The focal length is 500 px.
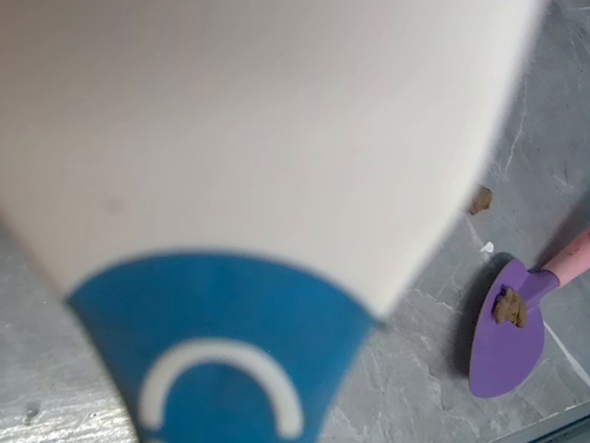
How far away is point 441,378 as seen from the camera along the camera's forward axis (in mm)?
341

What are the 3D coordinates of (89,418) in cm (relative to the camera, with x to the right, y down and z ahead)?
(-9.2, 8.1, 21.7)

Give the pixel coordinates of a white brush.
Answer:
(218, 11)

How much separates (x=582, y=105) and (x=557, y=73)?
38mm

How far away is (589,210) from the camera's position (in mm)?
435

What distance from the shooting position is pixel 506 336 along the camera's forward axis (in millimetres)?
361

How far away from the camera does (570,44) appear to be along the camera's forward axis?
421mm

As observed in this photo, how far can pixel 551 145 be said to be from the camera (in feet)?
1.33

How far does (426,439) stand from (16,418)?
0.795ft

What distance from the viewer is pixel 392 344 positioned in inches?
12.49

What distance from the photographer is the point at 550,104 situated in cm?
40.5

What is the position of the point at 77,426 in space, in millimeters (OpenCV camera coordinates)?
(-96, 83, 214)

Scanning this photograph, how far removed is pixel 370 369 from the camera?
307 millimetres
